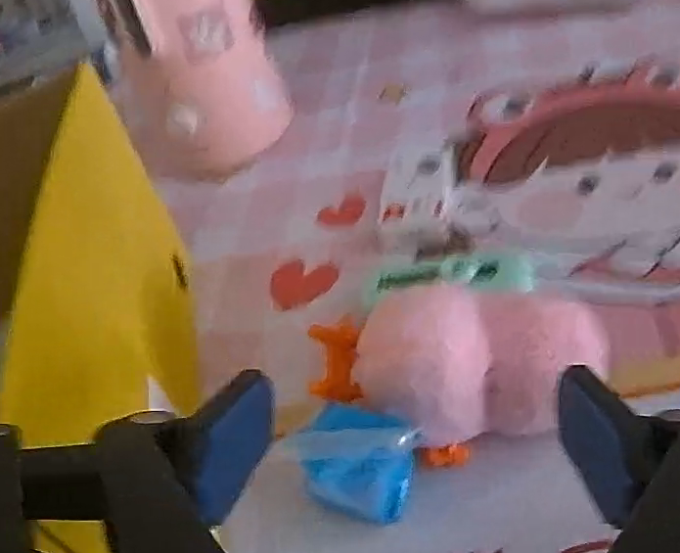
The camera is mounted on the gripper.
- lens-to-pixel (x=56, y=87) distance: 29 cm
- nearer the camera, pixel (x=386, y=29) or pixel (x=444, y=512): pixel (x=444, y=512)
- distant one of pixel (x=113, y=156), pixel (x=512, y=506): pixel (x=113, y=156)
- distance from camera to pixel (x=14, y=543): 7 cm
- range pixel (x=512, y=506) to pixel (x=14, y=543): 18 cm
- pixel (x=388, y=312) distance from pixel (x=444, y=512): 7 cm
- pixel (x=388, y=312) depth (from camera): 22 cm
- pixel (x=56, y=87)–pixel (x=113, y=156) distance: 4 cm
